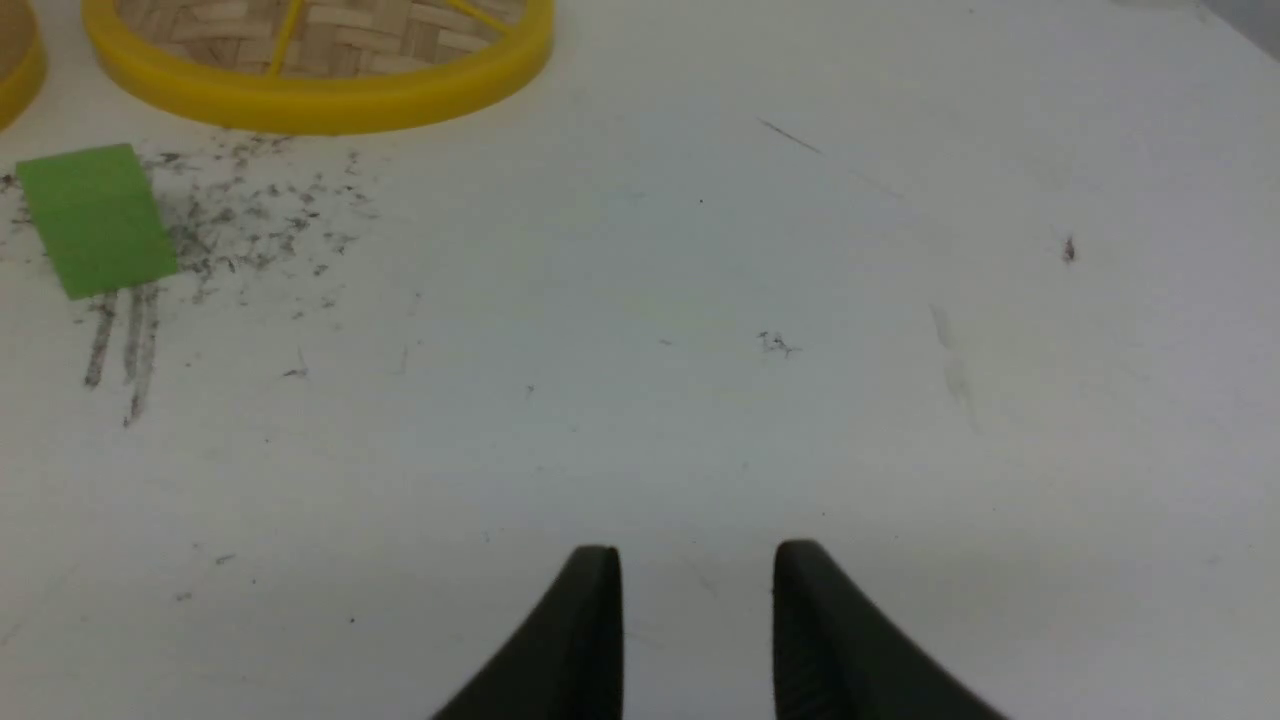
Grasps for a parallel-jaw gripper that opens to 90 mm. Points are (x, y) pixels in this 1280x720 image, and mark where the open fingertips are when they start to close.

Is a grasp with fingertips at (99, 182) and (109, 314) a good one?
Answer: Yes

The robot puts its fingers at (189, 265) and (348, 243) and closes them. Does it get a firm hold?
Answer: No

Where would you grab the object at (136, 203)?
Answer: [[12, 263], [199, 220]]

